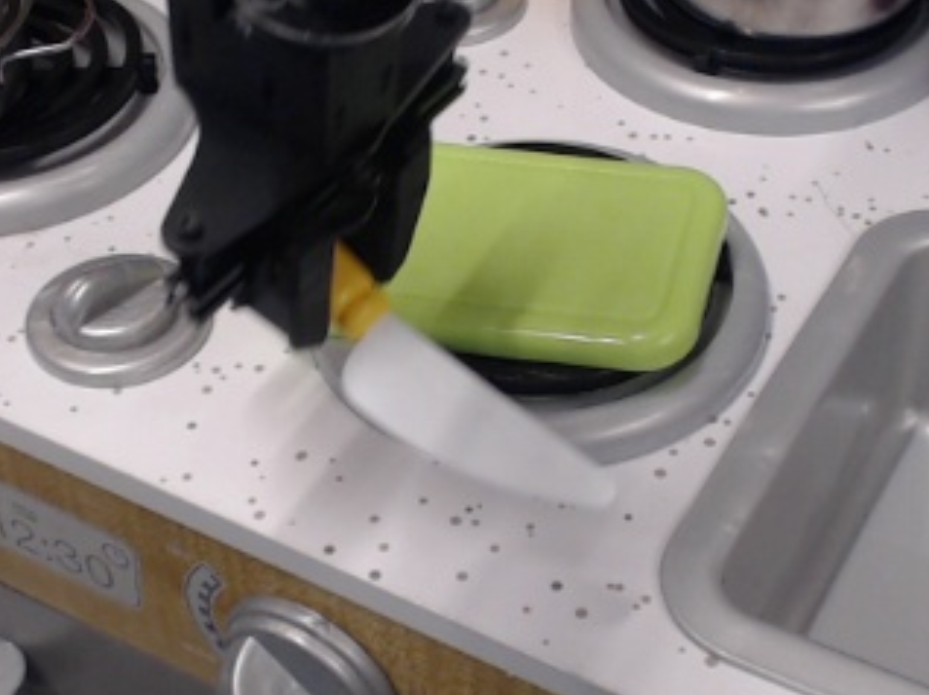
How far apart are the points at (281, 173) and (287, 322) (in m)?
0.046
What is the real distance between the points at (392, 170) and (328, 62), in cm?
6.1
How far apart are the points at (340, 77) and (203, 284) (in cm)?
5.8
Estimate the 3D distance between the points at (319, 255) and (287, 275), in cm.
1.0
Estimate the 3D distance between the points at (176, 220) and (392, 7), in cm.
6.7
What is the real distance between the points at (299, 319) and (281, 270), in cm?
2.2
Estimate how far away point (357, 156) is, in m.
0.406
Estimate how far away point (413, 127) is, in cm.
42.9
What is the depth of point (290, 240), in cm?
40.7
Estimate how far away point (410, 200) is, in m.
0.444
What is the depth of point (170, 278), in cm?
40.2
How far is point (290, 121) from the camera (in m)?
0.394
